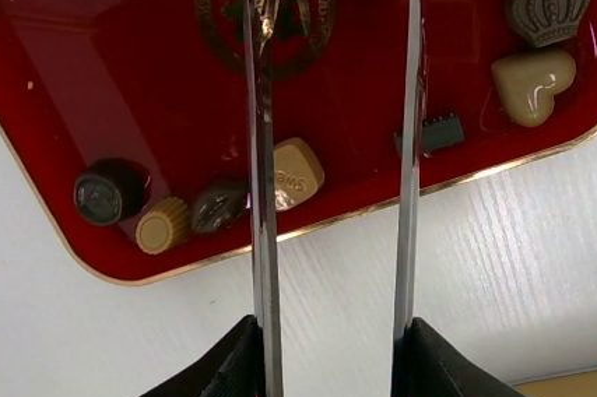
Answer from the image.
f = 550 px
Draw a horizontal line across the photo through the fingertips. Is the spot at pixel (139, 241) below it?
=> no
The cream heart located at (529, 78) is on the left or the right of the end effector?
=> right
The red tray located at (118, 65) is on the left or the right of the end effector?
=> left
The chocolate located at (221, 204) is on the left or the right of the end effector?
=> left
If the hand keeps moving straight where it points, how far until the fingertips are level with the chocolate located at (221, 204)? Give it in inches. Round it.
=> 3 in
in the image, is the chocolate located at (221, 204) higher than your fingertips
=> yes
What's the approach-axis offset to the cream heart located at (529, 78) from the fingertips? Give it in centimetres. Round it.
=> 9 cm
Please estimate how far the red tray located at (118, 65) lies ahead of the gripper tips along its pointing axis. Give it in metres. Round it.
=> 0.13 m
